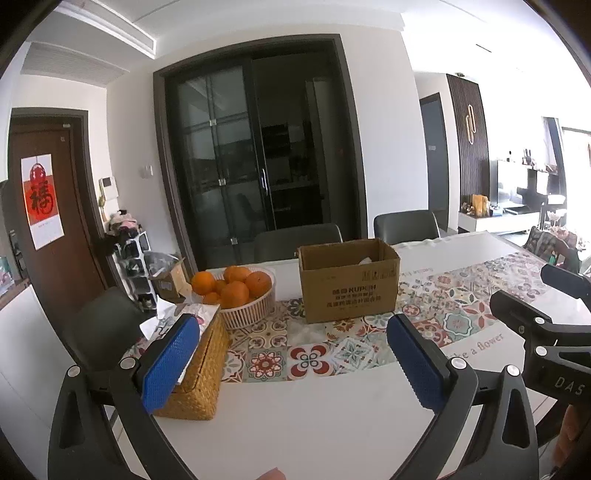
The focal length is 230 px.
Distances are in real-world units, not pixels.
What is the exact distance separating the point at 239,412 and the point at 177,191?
176.4cm

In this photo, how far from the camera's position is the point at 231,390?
373 mm

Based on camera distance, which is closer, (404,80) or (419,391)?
(419,391)

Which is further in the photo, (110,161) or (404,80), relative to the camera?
(110,161)

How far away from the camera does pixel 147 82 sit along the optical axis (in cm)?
122.2

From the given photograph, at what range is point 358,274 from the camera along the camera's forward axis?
0.484 metres

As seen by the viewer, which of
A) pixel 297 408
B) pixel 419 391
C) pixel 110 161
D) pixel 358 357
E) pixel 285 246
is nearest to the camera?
pixel 419 391

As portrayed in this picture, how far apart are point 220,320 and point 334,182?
5.312ft

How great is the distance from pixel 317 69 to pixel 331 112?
46.0 centimetres

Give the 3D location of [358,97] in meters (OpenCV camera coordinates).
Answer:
(0.492, -1.150, 1.368)

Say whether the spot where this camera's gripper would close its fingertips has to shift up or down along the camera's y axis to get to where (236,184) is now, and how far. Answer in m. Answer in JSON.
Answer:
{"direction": "up", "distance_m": 0.561}

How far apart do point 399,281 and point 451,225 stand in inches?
113.52

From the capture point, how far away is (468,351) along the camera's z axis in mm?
340

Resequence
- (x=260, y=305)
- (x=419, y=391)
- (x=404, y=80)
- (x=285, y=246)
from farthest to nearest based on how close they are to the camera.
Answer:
(x=404, y=80)
(x=285, y=246)
(x=260, y=305)
(x=419, y=391)

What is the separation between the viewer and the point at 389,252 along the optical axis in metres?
0.543

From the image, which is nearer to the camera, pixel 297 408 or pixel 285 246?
pixel 297 408

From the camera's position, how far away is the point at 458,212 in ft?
8.110

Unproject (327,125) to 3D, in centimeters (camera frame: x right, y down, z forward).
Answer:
(29.0, -103.6, 166.0)

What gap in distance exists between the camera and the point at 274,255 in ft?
3.093

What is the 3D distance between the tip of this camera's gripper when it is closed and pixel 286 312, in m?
0.490

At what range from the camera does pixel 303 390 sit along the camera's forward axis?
36.3 centimetres

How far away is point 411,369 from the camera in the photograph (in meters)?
0.080

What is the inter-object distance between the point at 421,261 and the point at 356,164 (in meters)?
1.066

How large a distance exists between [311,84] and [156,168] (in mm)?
1464

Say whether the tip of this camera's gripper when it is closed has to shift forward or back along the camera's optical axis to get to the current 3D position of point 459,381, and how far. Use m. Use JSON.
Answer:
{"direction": "back", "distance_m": 0.077}

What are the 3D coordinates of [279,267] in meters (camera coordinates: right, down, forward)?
(-0.052, 0.062, 0.879)

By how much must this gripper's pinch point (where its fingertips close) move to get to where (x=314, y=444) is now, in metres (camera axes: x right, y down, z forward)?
(0.033, 0.264, 0.125)
